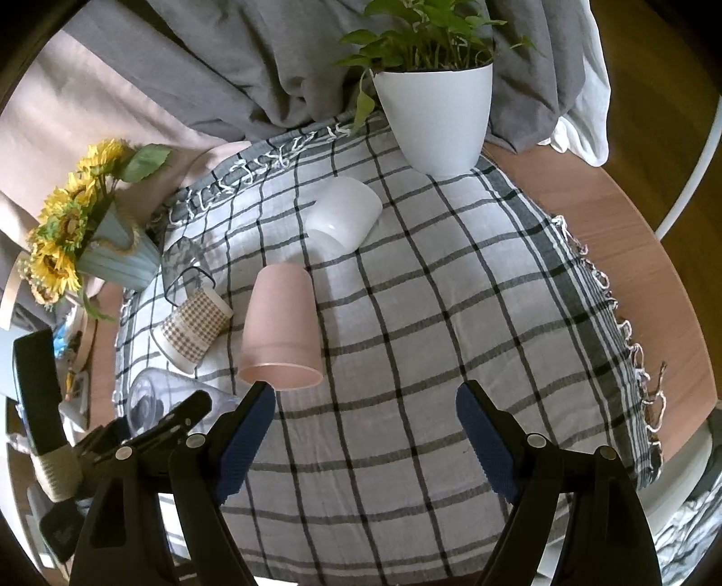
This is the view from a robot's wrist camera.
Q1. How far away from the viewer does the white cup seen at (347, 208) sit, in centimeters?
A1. It's 26.0 cm away.

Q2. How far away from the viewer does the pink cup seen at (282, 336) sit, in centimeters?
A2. It's 20.9 cm away.

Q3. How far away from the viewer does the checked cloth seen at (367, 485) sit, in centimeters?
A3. It's 20.4 cm away.

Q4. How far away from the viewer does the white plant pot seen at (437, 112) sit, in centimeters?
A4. It's 22.7 cm away.

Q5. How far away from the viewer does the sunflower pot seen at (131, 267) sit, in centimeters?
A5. It's 35.5 cm away.

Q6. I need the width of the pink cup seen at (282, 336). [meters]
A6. Somewhere near 0.066 m.

